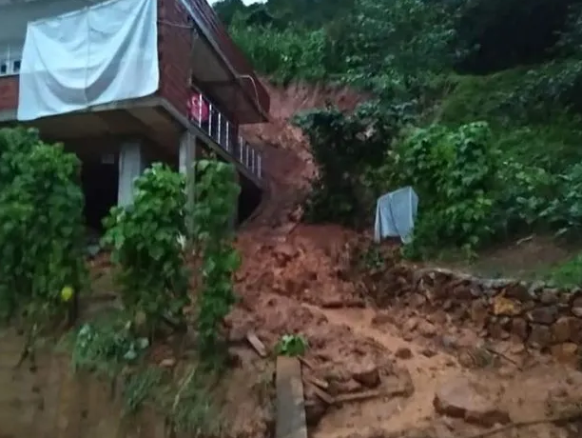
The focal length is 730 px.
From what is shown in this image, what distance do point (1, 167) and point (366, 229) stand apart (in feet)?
18.6

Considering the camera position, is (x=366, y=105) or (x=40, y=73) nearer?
(x=40, y=73)

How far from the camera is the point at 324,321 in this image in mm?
8067

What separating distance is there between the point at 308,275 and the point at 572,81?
16.5 ft

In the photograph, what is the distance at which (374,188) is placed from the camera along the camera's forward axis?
12270mm

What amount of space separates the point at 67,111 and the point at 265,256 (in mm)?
3437

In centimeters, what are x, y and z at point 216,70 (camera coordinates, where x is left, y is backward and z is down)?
(133, -1296, -264)

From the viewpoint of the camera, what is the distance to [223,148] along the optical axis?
12.8 metres

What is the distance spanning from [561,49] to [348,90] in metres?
5.37

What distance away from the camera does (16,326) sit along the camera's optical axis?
334 inches

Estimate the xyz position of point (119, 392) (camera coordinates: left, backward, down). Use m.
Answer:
(1.73, -7.35, 1.74)

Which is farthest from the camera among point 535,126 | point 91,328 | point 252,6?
point 252,6

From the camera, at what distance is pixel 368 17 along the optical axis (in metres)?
17.6

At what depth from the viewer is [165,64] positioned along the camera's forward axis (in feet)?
32.8

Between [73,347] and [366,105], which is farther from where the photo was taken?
[366,105]

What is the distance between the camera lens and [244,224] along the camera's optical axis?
14.0m

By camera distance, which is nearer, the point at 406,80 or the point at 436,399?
the point at 436,399

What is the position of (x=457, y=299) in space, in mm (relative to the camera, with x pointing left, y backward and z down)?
(-1885, -8223, 907)

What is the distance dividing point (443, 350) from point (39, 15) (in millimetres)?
7963

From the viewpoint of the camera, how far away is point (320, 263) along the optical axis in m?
10.3

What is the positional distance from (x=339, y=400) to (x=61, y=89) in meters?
6.11

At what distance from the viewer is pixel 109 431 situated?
7.43 m

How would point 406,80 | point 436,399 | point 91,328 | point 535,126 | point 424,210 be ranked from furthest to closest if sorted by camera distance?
point 406,80 > point 535,126 > point 424,210 > point 91,328 > point 436,399
